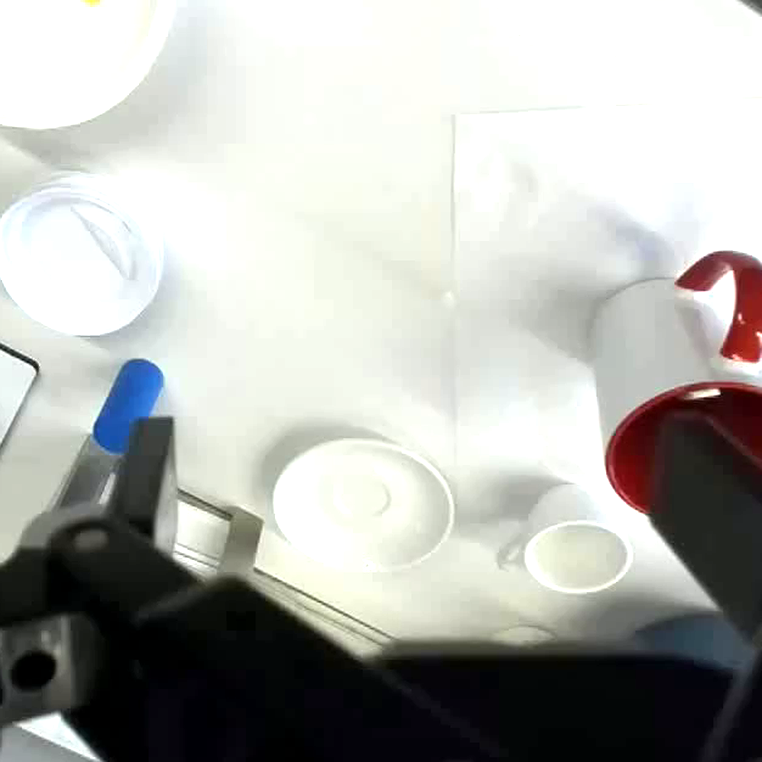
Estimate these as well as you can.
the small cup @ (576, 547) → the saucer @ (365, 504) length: 138 mm
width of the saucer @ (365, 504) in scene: 121 mm
